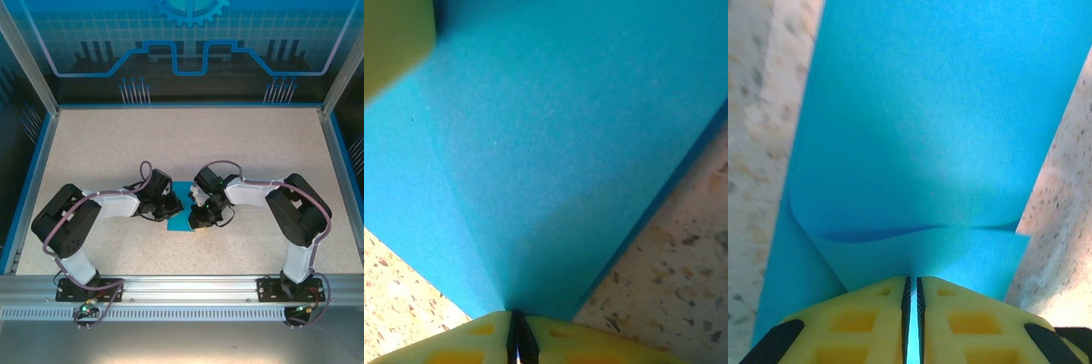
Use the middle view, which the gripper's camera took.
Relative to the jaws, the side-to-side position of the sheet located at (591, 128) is 1.1 centimeters right.
